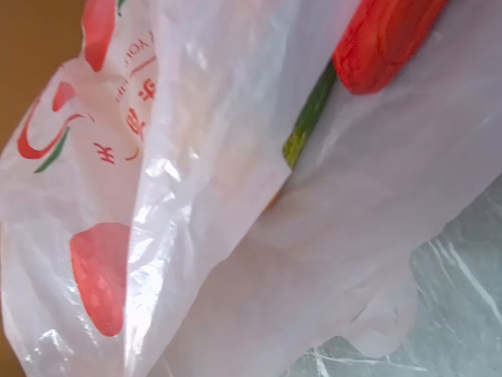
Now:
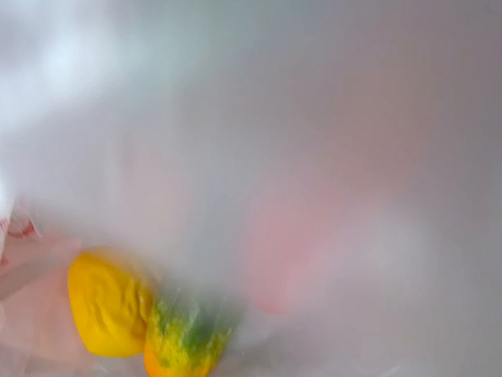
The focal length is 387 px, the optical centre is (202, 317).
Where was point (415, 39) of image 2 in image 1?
out of view
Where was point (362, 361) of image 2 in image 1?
[425, 138]
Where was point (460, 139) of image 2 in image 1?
out of view
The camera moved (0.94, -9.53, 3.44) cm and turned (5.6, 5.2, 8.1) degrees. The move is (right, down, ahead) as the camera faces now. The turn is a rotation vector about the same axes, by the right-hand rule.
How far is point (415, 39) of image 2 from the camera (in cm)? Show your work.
Same point in image 1: out of view, so can't triangulate
Depth by eye ≈ 14.1 cm
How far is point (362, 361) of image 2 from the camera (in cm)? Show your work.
Same point in image 1: (425, 138)
Lens distortion: small, but non-square pixels can throw off triangulation
Depth by eye ≈ 17.4 cm
